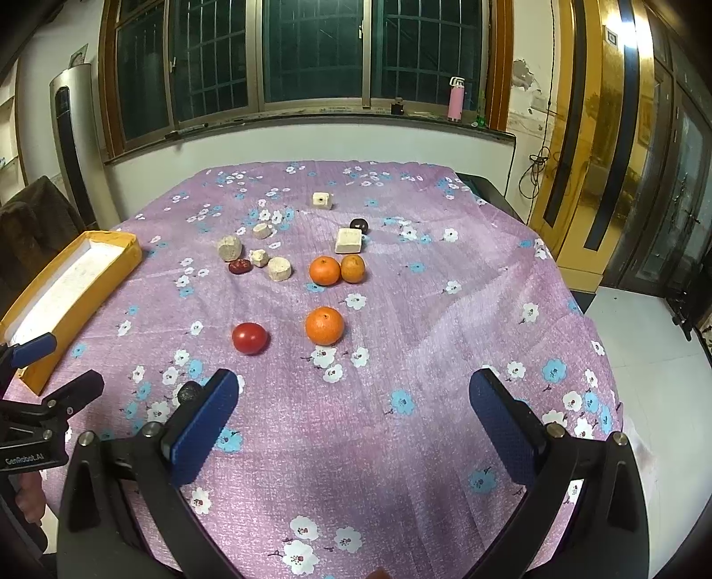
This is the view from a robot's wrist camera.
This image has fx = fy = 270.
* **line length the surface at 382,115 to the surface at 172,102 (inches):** 53.8
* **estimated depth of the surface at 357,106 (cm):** 119.0
